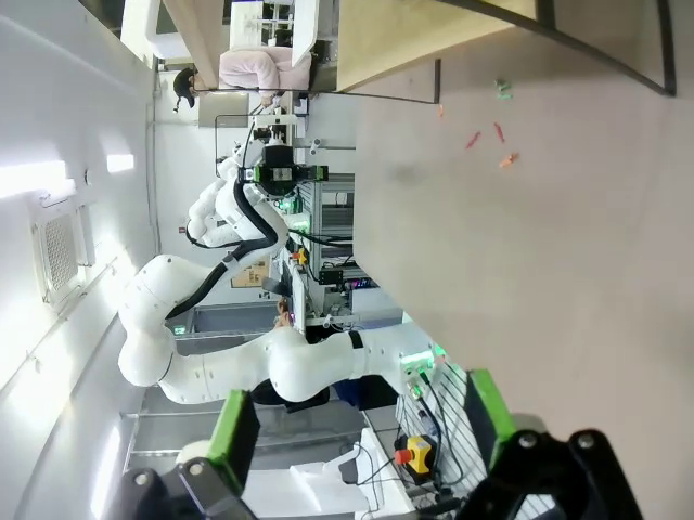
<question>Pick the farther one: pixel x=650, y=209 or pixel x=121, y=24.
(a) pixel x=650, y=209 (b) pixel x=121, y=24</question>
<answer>b</answer>
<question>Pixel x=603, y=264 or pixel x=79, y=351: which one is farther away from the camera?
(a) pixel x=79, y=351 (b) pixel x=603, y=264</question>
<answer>a</answer>
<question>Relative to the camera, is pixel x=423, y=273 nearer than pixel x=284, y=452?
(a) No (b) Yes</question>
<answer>b</answer>
